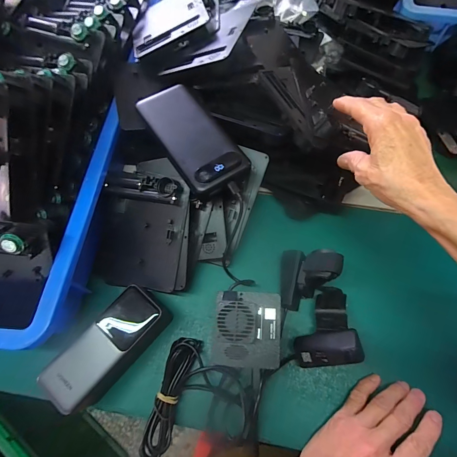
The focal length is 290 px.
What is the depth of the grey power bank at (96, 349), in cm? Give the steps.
Opposite edges: (53, 405), (158, 300)
Physical size ≈ 16.3 cm
Apparent size = √((158 - 53)² + (405 - 300)²) = 148 px
Distance from the camera = focal length × physical size / apparent size = 290 × 16.3 / 148 = 31.9 cm
